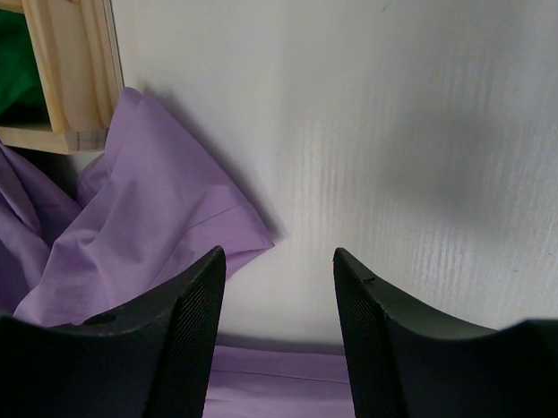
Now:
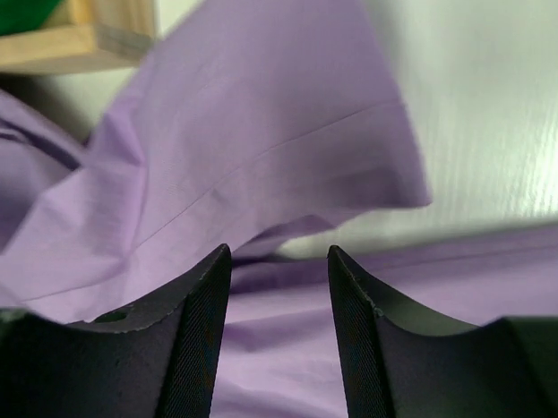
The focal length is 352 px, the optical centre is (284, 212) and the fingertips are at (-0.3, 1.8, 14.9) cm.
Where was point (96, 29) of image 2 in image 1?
[69, 138]
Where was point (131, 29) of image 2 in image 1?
[102, 127]
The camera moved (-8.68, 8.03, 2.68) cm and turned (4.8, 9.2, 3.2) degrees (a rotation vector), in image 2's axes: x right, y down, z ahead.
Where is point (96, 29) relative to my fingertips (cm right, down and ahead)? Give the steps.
In image 1: (69, 138)
Lens distortion: small
With the camera's turn undone = (69, 138) rotated by (-4.8, -9.2, -3.2) degrees = (-18, 176)
Shift in y = 176 - 29 = 147 px
Pixels from centre = 176 - 212 = -36 px
Depth = (focal length · move down - pixels from centre · move ahead) / shift = (352 · 8.03 - (-36) · 2.68) / 147 = (2826.56 - (-96.48)) / 147 = 2923.04 / 147 = 19.9 cm
Right of the camera ≈ -10.8 cm
Down from the camera ≈ -10.5 cm
Offset = (right, down, depth) - fingertips = (-10.8, -10.5, 19.9) - (-0.3, 1.8, 14.9) = (-10.5, -12.3, 5.0) cm
Between the fingers? no
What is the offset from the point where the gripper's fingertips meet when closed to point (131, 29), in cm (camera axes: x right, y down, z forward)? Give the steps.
In image 1: (102, 127)
Lens distortion: small
With the camera's turn undone = (102, 127) rotated by (-4.8, -9.2, -3.2) degrees = (23, 163)
Shift in y = 163 - 29 = 134 px
Pixels from centre = 163 - 212 = -49 px
Depth = (focal length · move down - pixels from centre · move ahead) / shift = (352 · 8.03 - (-49) · 2.68) / 134 = (2826.56 - (-131.32)) / 134 = 2957.88 / 134 = 22.1 cm
Right of the camera = (x - centre x) · depth / focal length = (131 - 284) · 22.1 / 352 = -9.6 cm
Down from the camera = (y - centre y) · depth / focal length = (29 - 212) · 22.1 / 352 = -11.5 cm
Offset = (right, down, depth) - fingertips = (-9.6, -11.5, 22.1) - (-0.3, 1.8, 14.9) = (-9.3, -13.3, 7.2) cm
Between the fingers? no
